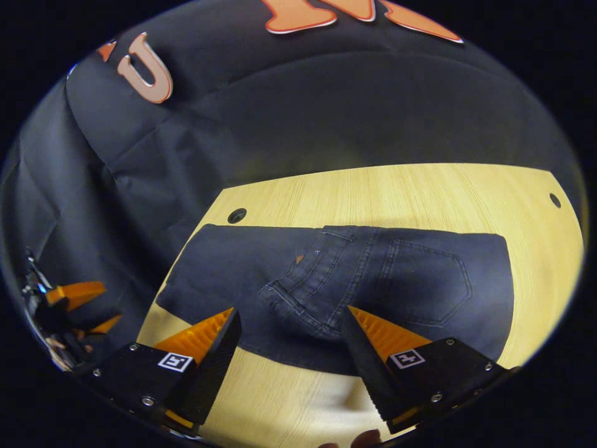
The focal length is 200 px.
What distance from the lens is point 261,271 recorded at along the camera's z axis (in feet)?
0.985

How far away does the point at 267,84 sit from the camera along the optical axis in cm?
30.3

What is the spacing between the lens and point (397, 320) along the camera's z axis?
0.559ft

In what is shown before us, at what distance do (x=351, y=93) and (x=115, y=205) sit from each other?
0.821 meters

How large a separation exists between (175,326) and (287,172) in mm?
520

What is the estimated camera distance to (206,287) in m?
0.322

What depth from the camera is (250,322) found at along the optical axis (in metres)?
0.241

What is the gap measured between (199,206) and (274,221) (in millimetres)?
434

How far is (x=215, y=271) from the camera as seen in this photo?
1.115ft

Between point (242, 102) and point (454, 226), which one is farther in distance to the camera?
point (242, 102)

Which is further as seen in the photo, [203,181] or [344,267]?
[203,181]

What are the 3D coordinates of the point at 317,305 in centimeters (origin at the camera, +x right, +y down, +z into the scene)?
(2.3, 10.6, 21.2)

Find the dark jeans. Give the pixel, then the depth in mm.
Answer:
(359, 280), 224 mm

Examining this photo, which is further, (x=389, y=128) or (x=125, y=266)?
(x=125, y=266)

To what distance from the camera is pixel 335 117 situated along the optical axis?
1.172 feet

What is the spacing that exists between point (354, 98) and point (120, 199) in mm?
811

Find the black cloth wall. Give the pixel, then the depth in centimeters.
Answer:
[322,118], 36.7 centimeters

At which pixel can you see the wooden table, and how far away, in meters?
(384,193), 0.389 meters

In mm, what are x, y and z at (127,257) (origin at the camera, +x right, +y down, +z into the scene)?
(-620, 134, 519)

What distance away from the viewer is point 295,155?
1.608 feet
